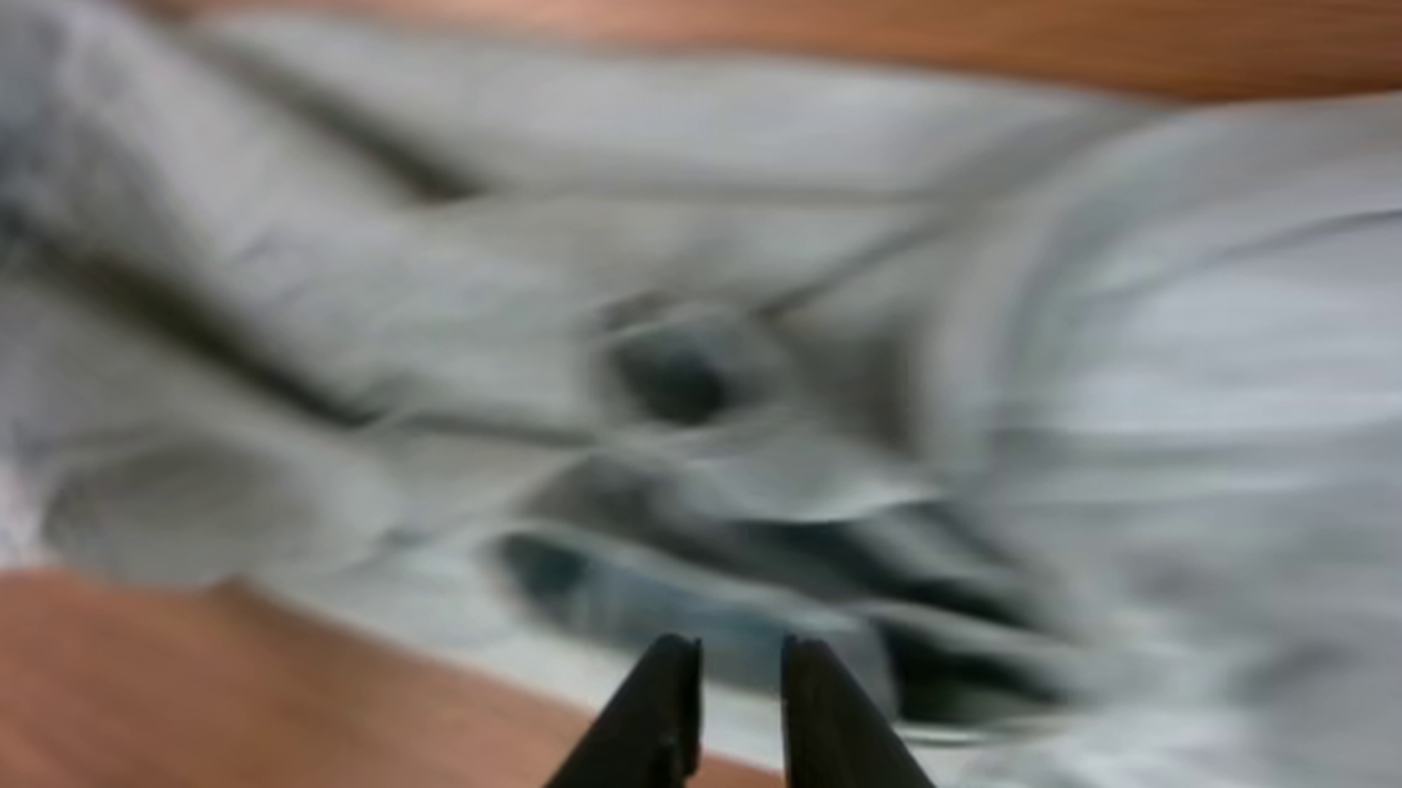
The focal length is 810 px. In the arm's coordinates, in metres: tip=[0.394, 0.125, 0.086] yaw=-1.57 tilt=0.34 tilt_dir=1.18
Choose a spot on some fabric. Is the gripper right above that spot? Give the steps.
Fabric: pixel (1148, 380)
Going straight down, the gripper lands at: (876, 414)
Offset right in the picture ≈ 0.054 m
Offset up in the picture ≈ 0.014 m
Picture right, in the arm's axes = (cos(yaw), sin(yaw)) = (cos(-1.57), sin(-1.57)) = (0.001, -1.000)
Picture up, in the arm's axes = (-sin(yaw), cos(yaw)) = (1.000, 0.001)
Move = offset right × picture right + offset up × picture up = 0.054 × (0.001, -1.000) + 0.014 × (1.000, 0.001) = (0.014, -0.054) m
Goal = tip + move = (0.394, 0.125) + (0.014, -0.054) = (0.408, 0.071) m
Length of the move = √(0.014² + (-0.054)²) = 0.056 m
Lined up (within 0.02 m)? 0.056 ≥ 0.02, so no
